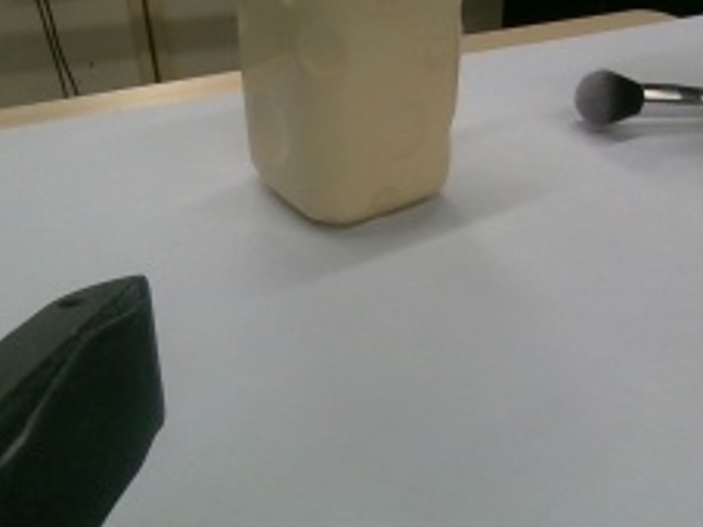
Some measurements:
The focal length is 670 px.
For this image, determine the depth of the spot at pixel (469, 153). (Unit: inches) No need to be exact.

~15 in

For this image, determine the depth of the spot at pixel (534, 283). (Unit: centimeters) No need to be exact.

~28 cm

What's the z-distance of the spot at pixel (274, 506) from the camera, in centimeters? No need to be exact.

~19 cm

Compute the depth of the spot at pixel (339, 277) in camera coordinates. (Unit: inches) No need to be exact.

~11 in

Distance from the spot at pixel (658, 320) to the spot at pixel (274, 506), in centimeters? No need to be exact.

~16 cm

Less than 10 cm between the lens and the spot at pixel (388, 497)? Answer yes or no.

no

